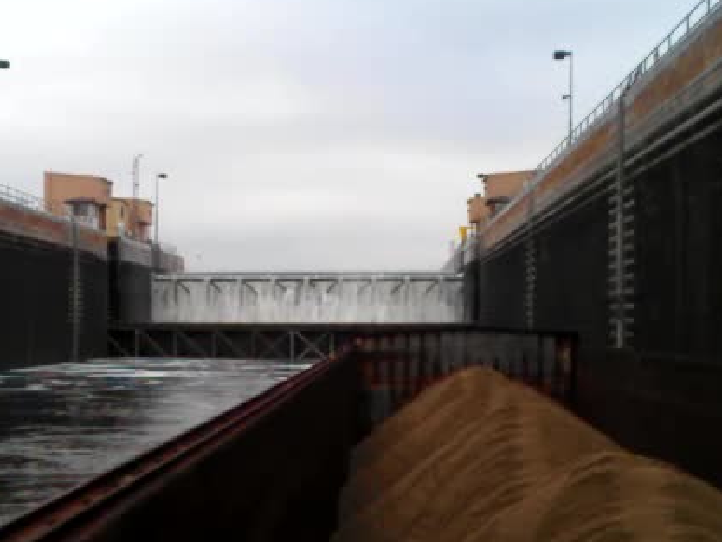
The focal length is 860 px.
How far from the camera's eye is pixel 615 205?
21.4m

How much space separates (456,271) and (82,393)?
38657mm

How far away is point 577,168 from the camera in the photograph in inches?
1023

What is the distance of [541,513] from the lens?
6.81 m

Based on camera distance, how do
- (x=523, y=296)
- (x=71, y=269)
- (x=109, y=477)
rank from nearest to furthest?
(x=109, y=477) < (x=523, y=296) < (x=71, y=269)

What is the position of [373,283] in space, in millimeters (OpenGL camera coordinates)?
(707, -794, -53698)

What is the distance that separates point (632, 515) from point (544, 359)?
47.1ft

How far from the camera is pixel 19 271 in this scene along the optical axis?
130 feet

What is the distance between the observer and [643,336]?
18.1 meters

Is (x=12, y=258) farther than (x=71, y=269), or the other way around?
(x=71, y=269)

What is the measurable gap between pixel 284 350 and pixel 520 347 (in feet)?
106

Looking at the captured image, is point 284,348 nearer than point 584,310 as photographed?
No

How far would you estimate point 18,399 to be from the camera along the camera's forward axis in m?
24.8

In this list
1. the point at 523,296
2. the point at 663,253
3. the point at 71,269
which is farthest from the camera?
the point at 71,269

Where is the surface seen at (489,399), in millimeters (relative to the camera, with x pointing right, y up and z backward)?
(1957, -1981, -13264)

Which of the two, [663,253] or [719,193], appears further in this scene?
[663,253]

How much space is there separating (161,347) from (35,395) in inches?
1021

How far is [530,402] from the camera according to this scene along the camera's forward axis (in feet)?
40.7

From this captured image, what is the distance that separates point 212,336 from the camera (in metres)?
50.4

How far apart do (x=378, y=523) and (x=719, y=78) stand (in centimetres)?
925

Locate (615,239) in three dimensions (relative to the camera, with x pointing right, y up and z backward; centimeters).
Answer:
(611, 73, -2119)

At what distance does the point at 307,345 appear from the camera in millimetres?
50476

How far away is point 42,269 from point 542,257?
2499 centimetres
